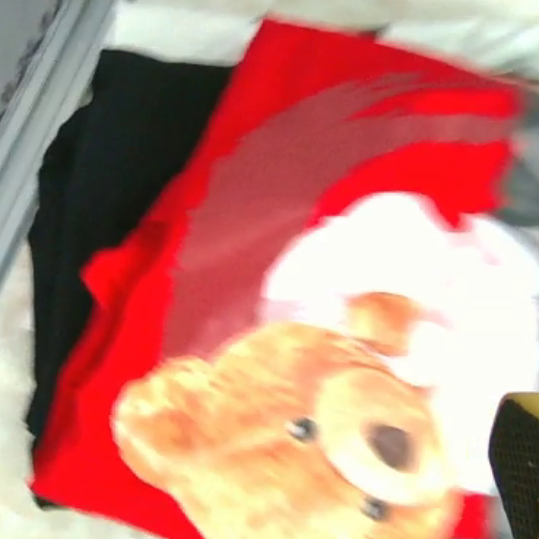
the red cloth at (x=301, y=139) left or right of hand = right
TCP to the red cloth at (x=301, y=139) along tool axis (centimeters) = 14.3
